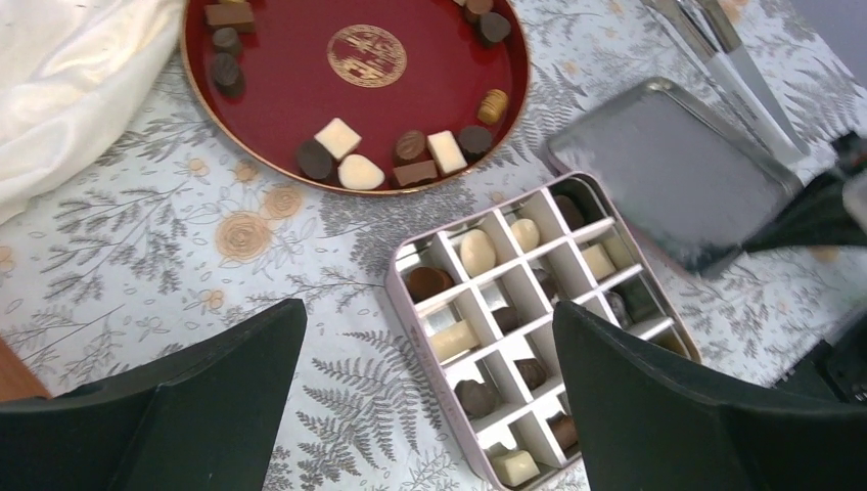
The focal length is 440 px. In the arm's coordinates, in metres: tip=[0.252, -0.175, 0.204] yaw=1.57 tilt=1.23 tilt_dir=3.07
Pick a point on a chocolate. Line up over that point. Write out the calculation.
Chocolate: at (227, 74)
Where the gripper would land: (381, 361)
Offset right in the picture ≈ -0.137 m
Offset up in the picture ≈ 0.221 m
Picture right, in the arm's axes = (cos(yaw), sin(yaw)) = (cos(1.57), sin(1.57)) = (0.001, 1.000)
Picture up, in the arm's axes = (-sin(yaw), cos(yaw)) = (-1.000, 0.001)
Move = offset right × picture right + offset up × picture up = -0.137 × (0.001, 1.000) + 0.221 × (-1.000, 0.001) = (-0.221, -0.137) m
Target = tip + move = (0.252, -0.175) + (-0.221, -0.137) = (0.031, -0.312) m
Length of the move = √((-0.221)² + (-0.137)²) = 0.260 m
Lined up to begin with (within 0.02 m)? 0.260 ≥ 0.02, so no
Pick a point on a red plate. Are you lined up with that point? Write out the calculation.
Red plate: at (422, 97)
Where the gripper would land: (381, 361)
Offset right in the picture ≈ 0.026 m
Offset up in the picture ≈ 0.233 m
Picture right, in the arm's axes = (cos(yaw), sin(yaw)) = (cos(1.57), sin(1.57)) = (0.001, 1.000)
Picture up, in the arm's axes = (-sin(yaw), cos(yaw)) = (-1.000, 0.001)
Move = offset right × picture right + offset up × picture up = 0.026 × (0.001, 1.000) + 0.233 × (-1.000, 0.001) = (-0.233, 0.026) m
Target = tip + move = (0.252, -0.175) + (-0.233, 0.026) = (0.019, -0.149) m
Length of the move = √((-0.233)² + 0.026²) = 0.234 m
Lined up (within 0.02 m)? 0.234 ≥ 0.02, so no
